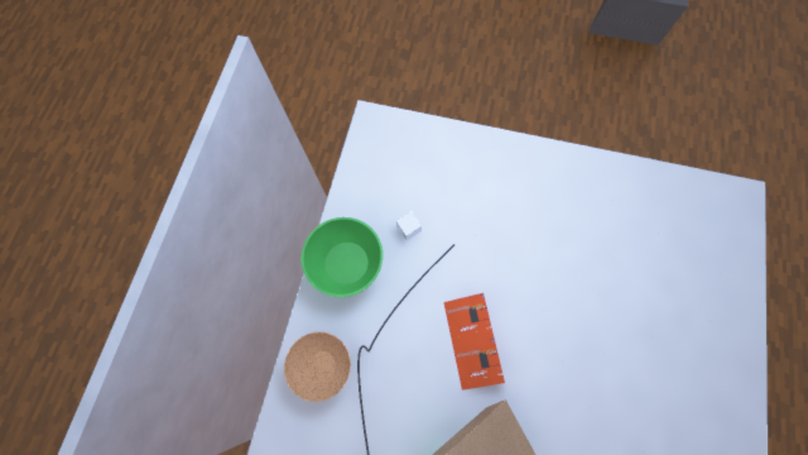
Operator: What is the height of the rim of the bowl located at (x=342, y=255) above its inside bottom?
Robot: about 5 cm
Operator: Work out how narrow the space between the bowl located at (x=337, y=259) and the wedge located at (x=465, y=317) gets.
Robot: about 13 cm
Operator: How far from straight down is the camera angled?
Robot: about 18 deg
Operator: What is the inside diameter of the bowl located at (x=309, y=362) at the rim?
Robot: about 10 cm
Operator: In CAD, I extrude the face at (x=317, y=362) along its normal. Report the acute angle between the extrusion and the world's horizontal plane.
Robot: about 89 deg
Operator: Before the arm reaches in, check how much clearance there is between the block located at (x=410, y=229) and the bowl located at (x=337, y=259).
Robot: about 5 cm
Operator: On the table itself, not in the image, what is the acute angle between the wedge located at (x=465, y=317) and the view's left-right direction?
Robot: about 80 deg
